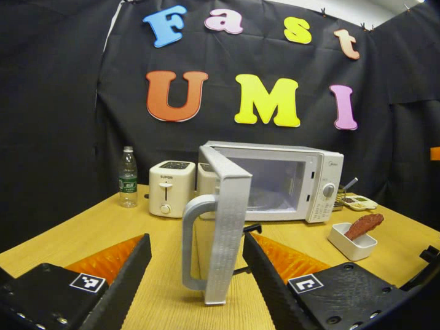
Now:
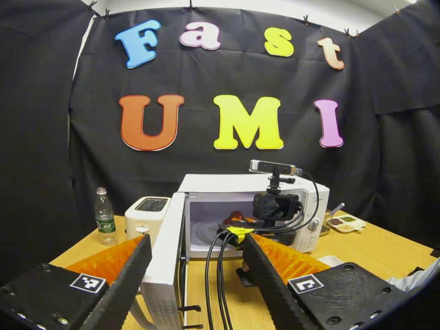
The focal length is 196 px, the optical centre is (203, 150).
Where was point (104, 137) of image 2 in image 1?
[130, 108]
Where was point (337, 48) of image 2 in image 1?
[352, 39]
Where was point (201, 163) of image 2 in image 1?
[222, 135]
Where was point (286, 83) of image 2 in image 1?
[304, 68]
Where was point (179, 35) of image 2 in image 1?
[204, 20]
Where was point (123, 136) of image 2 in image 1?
[148, 107]
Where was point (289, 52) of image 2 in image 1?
[307, 40]
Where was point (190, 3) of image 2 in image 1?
out of view
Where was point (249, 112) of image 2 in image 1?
[269, 91]
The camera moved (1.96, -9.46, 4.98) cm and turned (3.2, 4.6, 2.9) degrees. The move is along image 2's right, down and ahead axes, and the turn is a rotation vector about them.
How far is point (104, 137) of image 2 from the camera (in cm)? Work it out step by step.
In image 1: (130, 108)
Lens distortion: too large to triangulate
Depth ≈ 82.8 cm
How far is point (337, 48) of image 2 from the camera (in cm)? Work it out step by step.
In image 1: (352, 39)
Lens distortion: too large to triangulate
Depth ≈ 92.6 cm
